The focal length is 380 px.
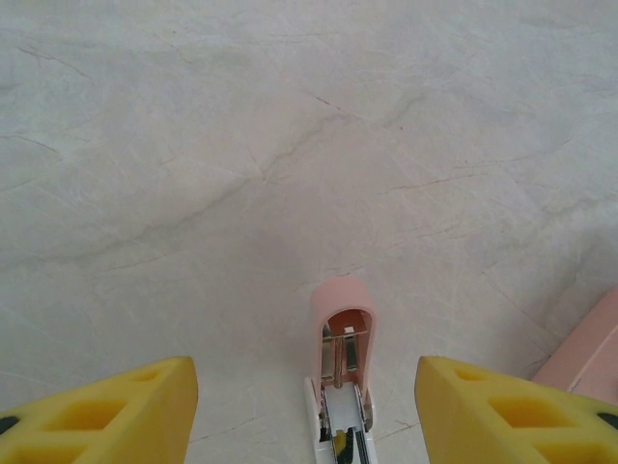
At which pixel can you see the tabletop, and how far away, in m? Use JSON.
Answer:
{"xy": [193, 145], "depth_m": 0.225}

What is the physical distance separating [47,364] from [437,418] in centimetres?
17.9

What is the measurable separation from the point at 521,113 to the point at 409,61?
85 millimetres

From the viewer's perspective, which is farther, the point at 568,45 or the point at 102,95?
the point at 568,45

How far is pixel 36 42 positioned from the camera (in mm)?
242

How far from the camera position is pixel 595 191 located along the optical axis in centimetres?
24.0

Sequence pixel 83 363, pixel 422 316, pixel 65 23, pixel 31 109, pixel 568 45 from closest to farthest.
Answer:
pixel 83 363
pixel 422 316
pixel 31 109
pixel 65 23
pixel 568 45

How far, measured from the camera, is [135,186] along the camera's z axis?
0.213 m

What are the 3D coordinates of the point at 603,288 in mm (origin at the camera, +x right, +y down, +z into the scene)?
(173, 32, 217)

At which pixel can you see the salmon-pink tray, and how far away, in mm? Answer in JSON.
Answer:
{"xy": [589, 353], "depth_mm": 160}

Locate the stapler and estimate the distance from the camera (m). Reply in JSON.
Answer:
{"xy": [342, 372], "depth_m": 0.157}

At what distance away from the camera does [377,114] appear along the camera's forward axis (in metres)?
0.246

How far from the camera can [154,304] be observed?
0.191 metres

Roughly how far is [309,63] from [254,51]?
0.125 ft

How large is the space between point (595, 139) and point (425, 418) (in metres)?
0.263

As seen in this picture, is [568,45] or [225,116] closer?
[225,116]

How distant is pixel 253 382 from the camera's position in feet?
0.599

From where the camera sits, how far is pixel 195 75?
0.244 m

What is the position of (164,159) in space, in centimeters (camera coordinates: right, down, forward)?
(-8.1, -4.3, 22.0)

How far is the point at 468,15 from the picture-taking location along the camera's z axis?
288 millimetres
